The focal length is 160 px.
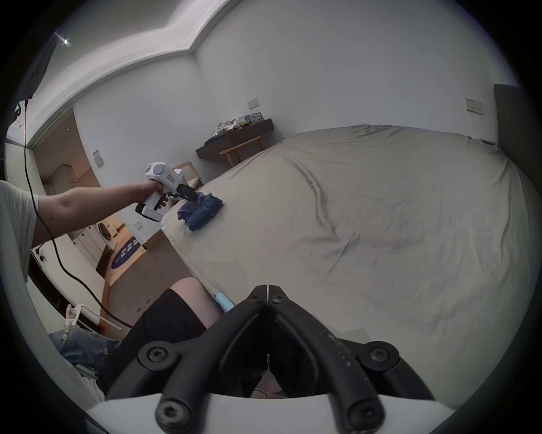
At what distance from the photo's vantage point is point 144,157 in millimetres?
1504

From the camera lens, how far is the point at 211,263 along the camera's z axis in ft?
1.204

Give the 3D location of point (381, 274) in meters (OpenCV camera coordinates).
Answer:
(0.172, 0.089, 0.203)

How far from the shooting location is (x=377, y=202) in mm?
332

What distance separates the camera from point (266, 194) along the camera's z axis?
0.560 m

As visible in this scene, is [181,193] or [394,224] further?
[181,193]

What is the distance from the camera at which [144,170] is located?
154.8 centimetres

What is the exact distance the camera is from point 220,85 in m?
1.654

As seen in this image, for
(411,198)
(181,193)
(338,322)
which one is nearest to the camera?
(338,322)

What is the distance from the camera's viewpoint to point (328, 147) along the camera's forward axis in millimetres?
793

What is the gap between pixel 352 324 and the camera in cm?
16.6

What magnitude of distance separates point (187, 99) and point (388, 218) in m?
2.619

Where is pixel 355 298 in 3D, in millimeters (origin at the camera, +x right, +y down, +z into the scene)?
(122, 117, 193)

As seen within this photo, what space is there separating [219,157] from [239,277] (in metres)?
2.313

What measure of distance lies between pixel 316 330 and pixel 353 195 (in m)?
0.398

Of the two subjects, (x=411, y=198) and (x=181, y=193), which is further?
(x=181, y=193)

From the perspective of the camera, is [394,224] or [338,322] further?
[394,224]

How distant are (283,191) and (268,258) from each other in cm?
27.9

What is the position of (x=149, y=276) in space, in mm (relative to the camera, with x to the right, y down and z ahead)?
(-1204, 584, 1223)

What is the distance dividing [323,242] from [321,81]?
145.5 centimetres

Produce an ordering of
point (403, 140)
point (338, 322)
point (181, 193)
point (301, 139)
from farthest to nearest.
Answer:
point (301, 139)
point (403, 140)
point (181, 193)
point (338, 322)

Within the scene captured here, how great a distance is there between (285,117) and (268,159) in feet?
2.957

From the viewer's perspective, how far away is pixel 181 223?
0.633m
